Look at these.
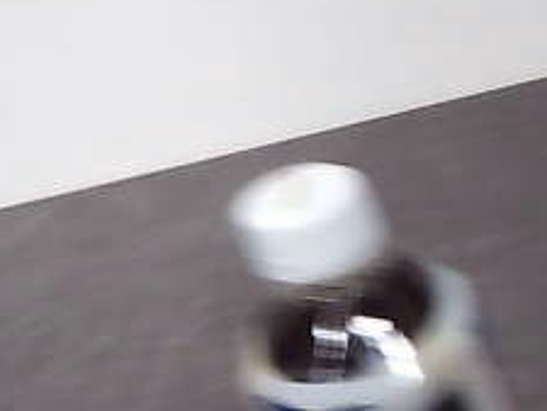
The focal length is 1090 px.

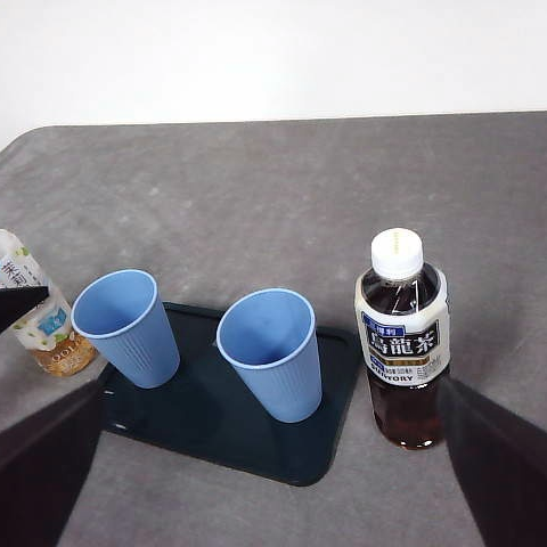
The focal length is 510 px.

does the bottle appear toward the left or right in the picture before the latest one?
right

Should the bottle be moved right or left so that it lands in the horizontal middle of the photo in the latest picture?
left

